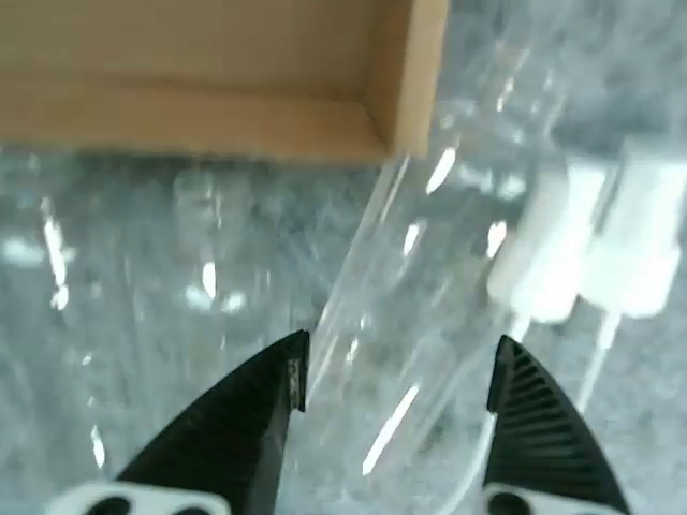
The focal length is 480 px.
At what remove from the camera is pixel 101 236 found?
0.143 m

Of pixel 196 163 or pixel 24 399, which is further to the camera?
pixel 24 399

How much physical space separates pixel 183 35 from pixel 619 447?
0.194m

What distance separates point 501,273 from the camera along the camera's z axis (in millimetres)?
142

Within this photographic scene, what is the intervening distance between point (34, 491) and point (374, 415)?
0.513ft

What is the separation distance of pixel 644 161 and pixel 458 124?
0.047 metres

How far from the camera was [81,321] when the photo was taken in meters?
0.159

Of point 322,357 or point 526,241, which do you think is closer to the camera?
point 526,241

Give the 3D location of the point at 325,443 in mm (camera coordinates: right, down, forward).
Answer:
(-11, 71, 184)

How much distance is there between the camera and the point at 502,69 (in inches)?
4.55

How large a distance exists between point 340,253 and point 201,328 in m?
0.055

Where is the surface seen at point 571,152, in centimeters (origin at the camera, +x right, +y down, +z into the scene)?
(5.5, -2.7, 12.5)

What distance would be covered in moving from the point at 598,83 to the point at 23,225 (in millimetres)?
161

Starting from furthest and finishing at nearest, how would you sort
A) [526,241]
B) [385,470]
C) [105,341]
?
[385,470] → [105,341] → [526,241]

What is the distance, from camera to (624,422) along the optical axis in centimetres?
17.1

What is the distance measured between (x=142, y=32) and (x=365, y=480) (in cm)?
17.1

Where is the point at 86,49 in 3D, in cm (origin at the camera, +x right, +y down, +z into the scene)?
(-6.3, -4.9, 11.4)

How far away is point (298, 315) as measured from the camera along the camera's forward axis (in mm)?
154

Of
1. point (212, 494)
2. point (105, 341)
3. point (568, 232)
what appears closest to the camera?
point (212, 494)

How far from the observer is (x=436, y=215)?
135 millimetres

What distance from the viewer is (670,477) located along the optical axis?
18.6 centimetres

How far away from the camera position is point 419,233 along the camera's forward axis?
0.138 metres

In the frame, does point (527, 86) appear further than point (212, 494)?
Yes
